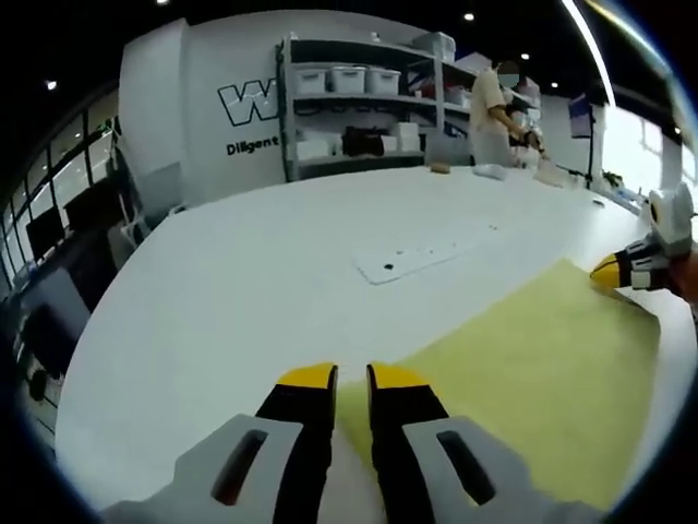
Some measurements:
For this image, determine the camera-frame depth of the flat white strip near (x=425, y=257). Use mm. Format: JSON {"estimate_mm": 279}
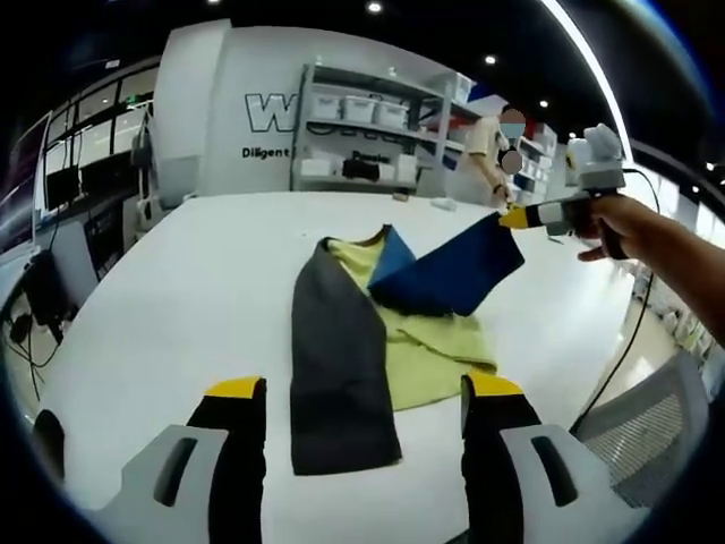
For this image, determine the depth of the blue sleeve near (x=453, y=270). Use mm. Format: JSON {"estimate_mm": 300}
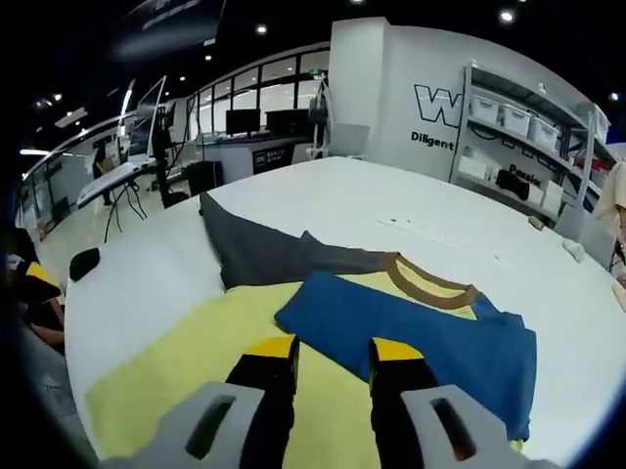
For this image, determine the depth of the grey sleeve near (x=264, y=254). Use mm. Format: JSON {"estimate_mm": 268}
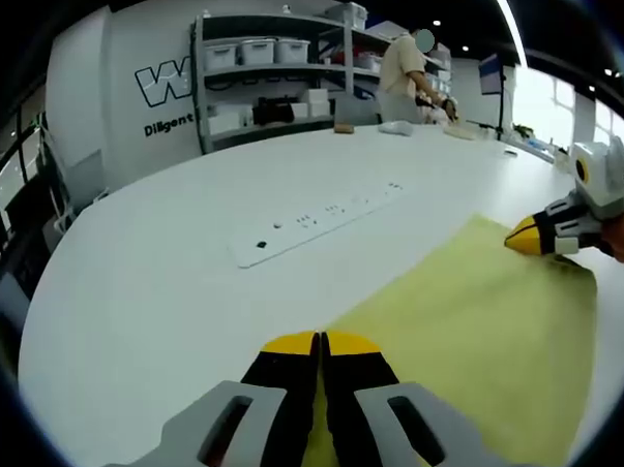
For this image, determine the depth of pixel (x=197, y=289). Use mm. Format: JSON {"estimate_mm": 172}
